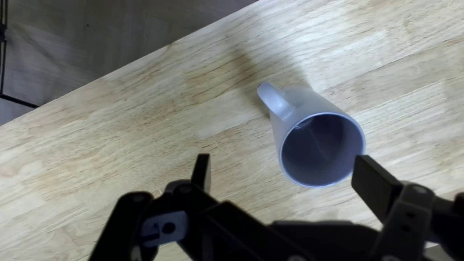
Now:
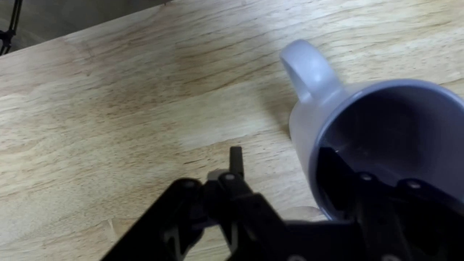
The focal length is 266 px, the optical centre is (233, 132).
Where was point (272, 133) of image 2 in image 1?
[259, 119]
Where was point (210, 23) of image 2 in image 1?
[204, 53]
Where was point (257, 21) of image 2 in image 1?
[238, 47]
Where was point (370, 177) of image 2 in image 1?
on the gripper
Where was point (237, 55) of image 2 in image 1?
[227, 72]
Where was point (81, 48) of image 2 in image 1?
[117, 82]
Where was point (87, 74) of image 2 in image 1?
[125, 100]
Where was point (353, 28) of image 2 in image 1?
[306, 42]
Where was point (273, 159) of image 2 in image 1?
[262, 136]
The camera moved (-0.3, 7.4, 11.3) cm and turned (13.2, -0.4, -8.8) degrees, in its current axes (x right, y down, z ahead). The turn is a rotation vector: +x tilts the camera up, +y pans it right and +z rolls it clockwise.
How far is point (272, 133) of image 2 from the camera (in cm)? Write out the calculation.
Same point in image 1: (259, 119)
Lens distortion: small
Corrected for the turn = (259, 119) rotated by (-13.2, 0.4, 8.8) degrees = (258, 185)
Shift in y = 185 - 133 = 52 px
Pixels from centre = 185 - 132 = 53 px
Depth = (focal length * move down - pixels from centre * move ahead) / shift = (266 * 7.4 - 53 * 11.3) / 52 = (1968.4 - 598.9) / 52 = 1369.5 / 52 = 26.3 cm
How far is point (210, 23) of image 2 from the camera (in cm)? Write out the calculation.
Same point in image 1: (204, 53)
Lens distortion: small
Corrected for the turn = (204, 53) rotated by (-13.2, 0.4, 8.8) degrees = (214, 113)
Shift in y = 113 - 23 = 90 px
Pixels from centre = 113 - 132 = -19 px
Depth = (focal length * move down - pixels from centre * move ahead) / shift = (266 * 7.4 - (-19) * 11.3) / 90 = (1968.4 - (-214.7)) / 90 = 2183.1 / 90 = 24.3 cm
